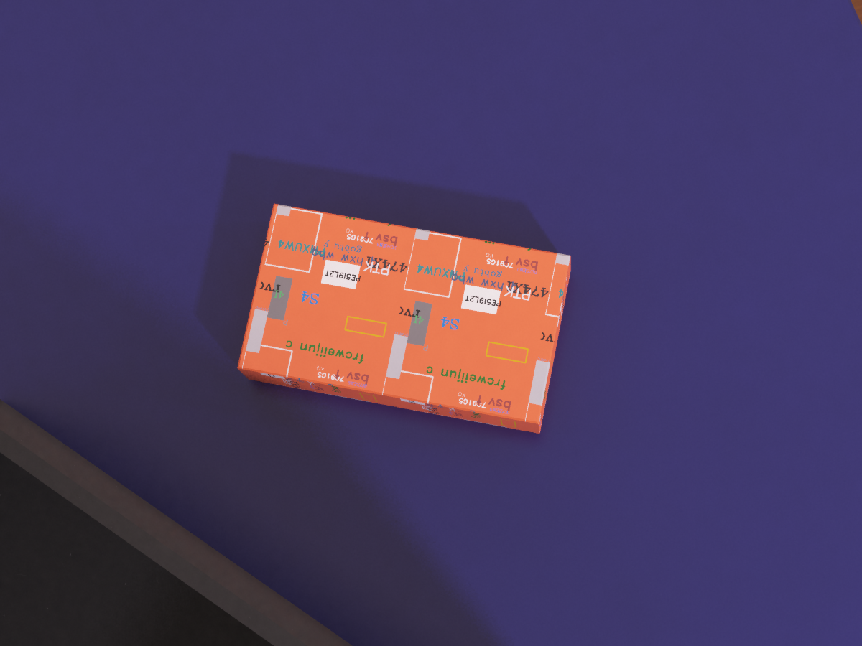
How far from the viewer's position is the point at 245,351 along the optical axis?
2.817ft

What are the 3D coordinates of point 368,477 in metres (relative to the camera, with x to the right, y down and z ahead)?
(-0.030, 0.073, 0.874)

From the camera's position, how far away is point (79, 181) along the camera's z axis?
915 millimetres

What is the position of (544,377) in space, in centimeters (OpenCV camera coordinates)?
(5.1, 2.5, 84.5)

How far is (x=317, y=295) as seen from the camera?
86.1cm

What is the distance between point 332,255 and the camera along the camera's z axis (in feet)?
2.837

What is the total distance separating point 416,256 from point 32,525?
221mm

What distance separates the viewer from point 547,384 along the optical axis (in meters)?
0.862

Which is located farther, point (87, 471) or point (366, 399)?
point (366, 399)

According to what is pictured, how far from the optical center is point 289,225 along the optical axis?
0.869m

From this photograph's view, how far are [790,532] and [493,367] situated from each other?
15.6 cm

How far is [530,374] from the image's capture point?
846mm

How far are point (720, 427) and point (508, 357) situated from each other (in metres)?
0.106

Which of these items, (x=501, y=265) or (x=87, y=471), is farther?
(x=501, y=265)

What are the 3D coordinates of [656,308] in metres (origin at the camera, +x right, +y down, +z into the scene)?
(0.107, -0.007, 0.880)

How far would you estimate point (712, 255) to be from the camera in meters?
0.883

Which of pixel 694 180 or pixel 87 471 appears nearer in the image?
pixel 87 471

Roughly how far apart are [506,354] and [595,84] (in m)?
0.149

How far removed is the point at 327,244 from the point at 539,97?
131 mm

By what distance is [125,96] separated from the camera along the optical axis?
3.026ft

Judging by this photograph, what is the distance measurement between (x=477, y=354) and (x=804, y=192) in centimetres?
17.8
